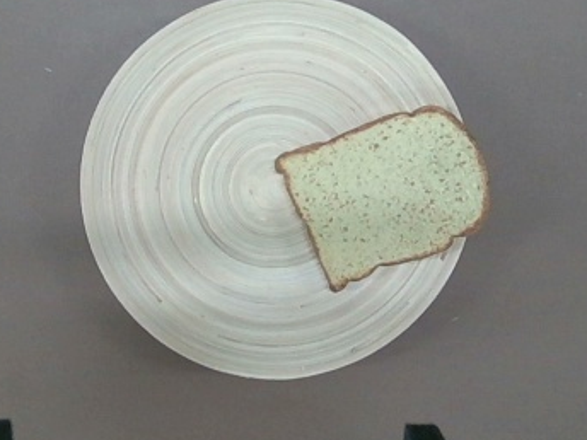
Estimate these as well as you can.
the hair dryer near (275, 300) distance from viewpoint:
No hair dryer in this image.
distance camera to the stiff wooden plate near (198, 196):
53 cm.
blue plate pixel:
No blue plate visible.
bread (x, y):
(386, 196)
